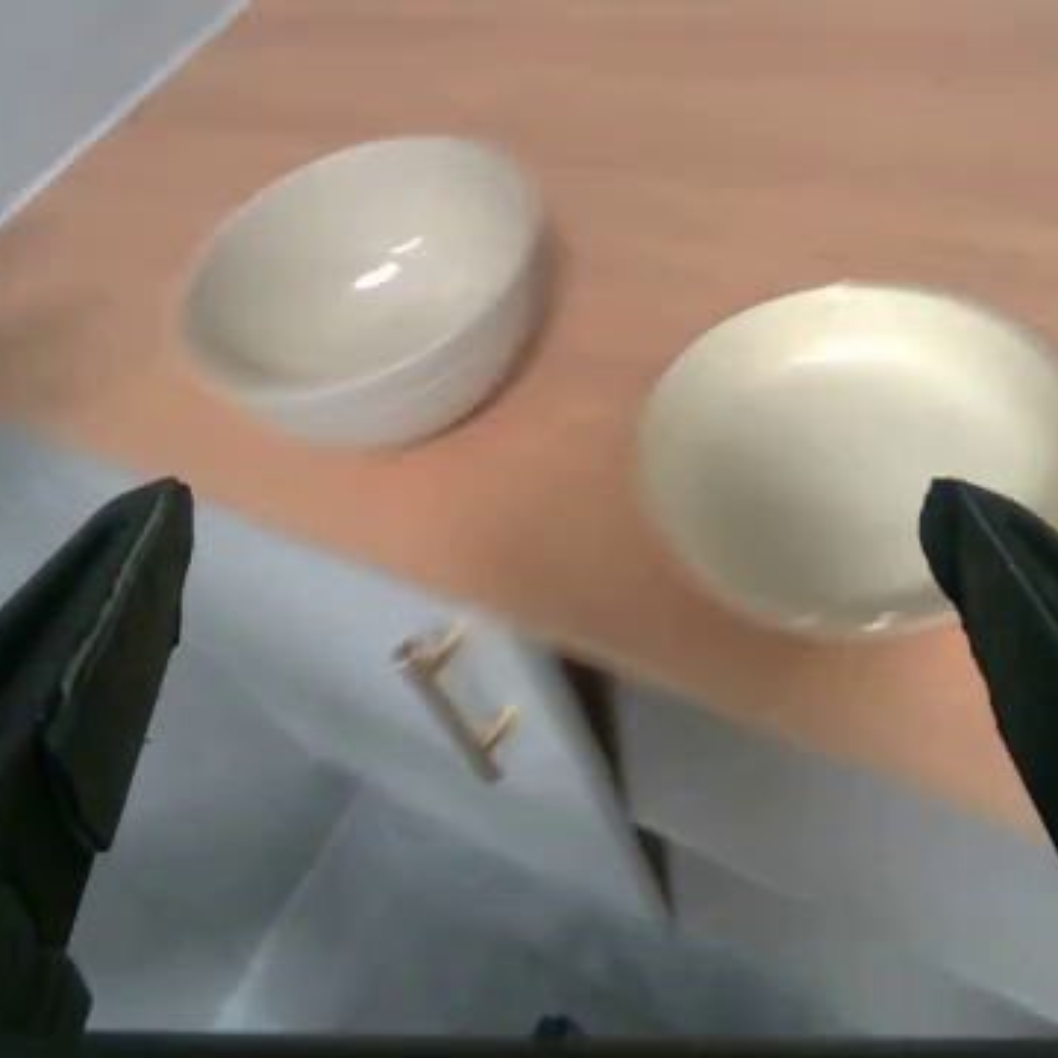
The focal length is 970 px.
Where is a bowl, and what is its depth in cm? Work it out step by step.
Pixel: (865, 392)
Endpoints: (694, 576), (1022, 327)
Size in the image = √((1022 - 694)² + (576 - 327)²) = 412 px
True size ≈ 15.0 cm
Depth = focal length · true size / size in the image = 970 · 15.0 / 412 = 35.3 cm
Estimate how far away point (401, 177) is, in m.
0.488
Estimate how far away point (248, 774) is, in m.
0.991
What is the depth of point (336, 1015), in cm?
107.3
